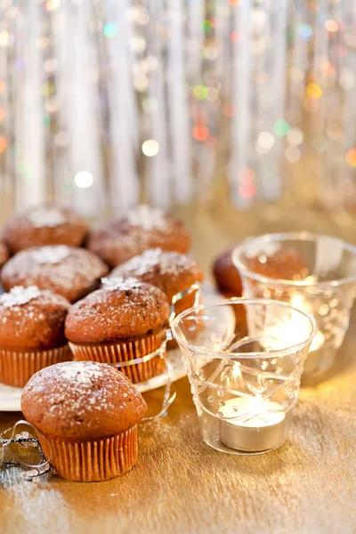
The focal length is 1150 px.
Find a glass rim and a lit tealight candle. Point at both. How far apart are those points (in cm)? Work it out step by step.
Glass rim: pixel (244, 354), depth ≈ 62.8 cm
Lit tealight candle: pixel (253, 425), depth ≈ 64.6 cm
Gap in the image plane ≈ 4.2 cm
Depth gap = 64.6 - 62.8 = 1.8 cm
Total distance = sqrt(gap in the image plane^2 + depth gap^2) = sqrt(4.2^2 + 1.8^2) = 4.6 cm
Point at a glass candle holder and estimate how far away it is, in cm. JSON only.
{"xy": [245, 369], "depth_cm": 65.7}
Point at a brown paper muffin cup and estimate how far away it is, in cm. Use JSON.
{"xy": [92, 456], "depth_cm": 61.9}
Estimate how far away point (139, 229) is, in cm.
83.9
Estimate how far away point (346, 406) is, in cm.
70.3
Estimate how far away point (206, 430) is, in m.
0.664
